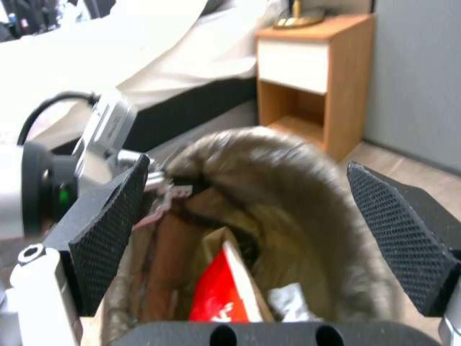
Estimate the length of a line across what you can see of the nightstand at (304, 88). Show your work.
Physical size ≈ 49.6 cm
Edge pixels: (258, 89), (367, 87)
Size in pixels = √((367 - 258)² + (89 - 87)²) = 109 px
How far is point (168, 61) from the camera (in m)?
0.890
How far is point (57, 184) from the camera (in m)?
0.234
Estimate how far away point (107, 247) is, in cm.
8.4
